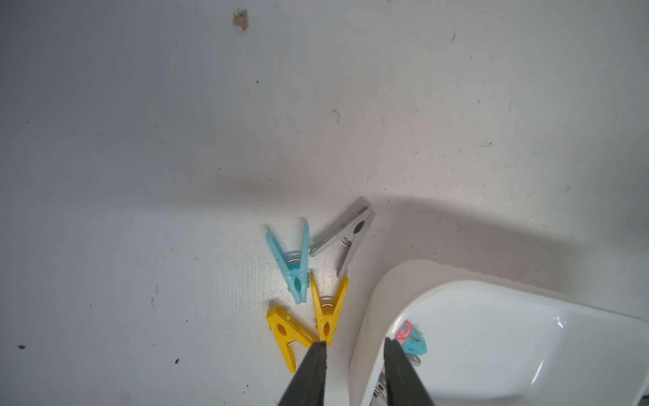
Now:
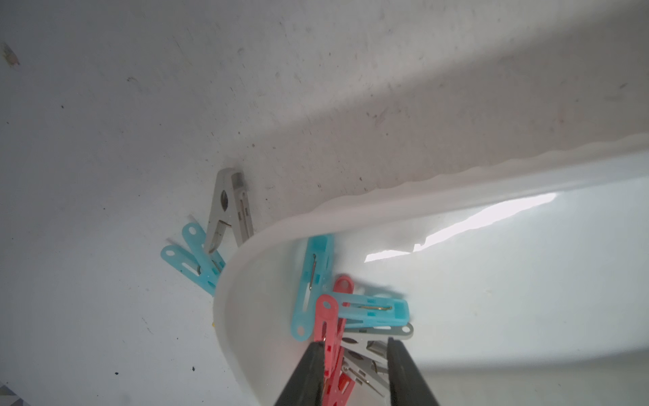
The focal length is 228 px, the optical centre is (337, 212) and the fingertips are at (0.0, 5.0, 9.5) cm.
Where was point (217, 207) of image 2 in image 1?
[349, 228]
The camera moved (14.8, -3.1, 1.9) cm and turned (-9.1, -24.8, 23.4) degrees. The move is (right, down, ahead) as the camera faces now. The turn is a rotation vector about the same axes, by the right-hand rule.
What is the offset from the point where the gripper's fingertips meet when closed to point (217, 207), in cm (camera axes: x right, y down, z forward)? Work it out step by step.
In image 1: (349, 228)
Lens distortion: small
Without the rotation = (349, 228) rotated by (9.1, 24.8, -23.4) degrees = (453, 163)
Shift in x = 453 - 217 = 236 px
Pixels from centre = 453 - 337 = 116 px
Depth = (focal length · move right - pixels from centre · move ahead) / shift = (228 · 14.8 - 116 · 1.9) / 236 = (3374.4 - 220.4) / 236 = 3154 / 236 = 13.4 cm
Right of the camera = (x - centre x) · depth / focal length = (217 - 337) · 13.4 / 228 = -7.1 cm
Down from the camera = (y - centre y) · depth / focal length = (207 - 212) · 13.4 / 228 = -0.3 cm
From the fingertips = (right, down, depth) - fingertips = (-7.1, -0.3, 13.4) - (0.0, 5.0, 9.5) = (-7.1, -5.3, 3.9) cm
Would the fingertips close on that exact spot? no
